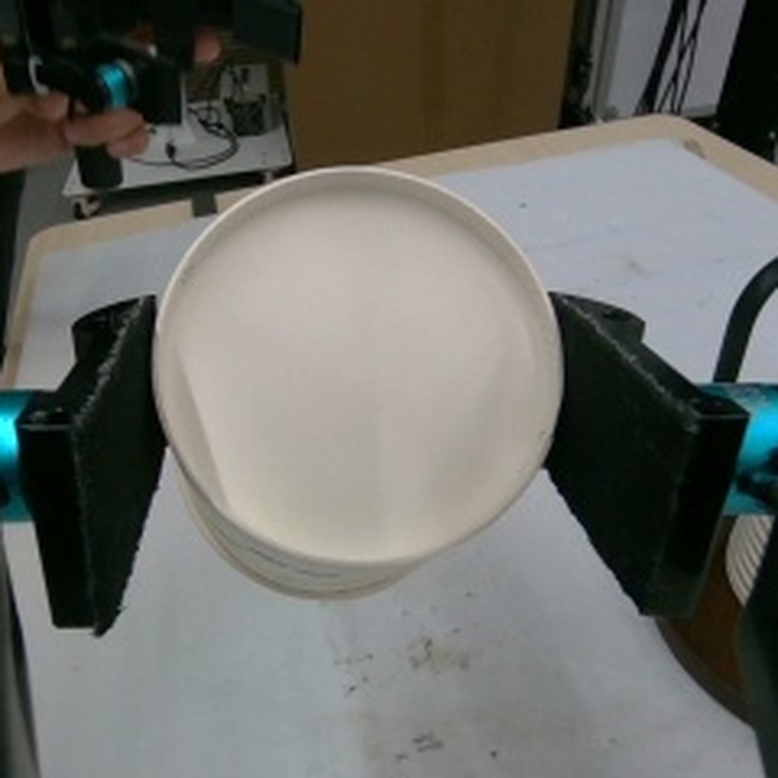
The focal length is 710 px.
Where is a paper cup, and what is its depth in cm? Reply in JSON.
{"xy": [358, 364], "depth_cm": 10.4}
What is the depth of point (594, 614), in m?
0.256
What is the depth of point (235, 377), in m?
0.102
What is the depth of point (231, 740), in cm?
23.7
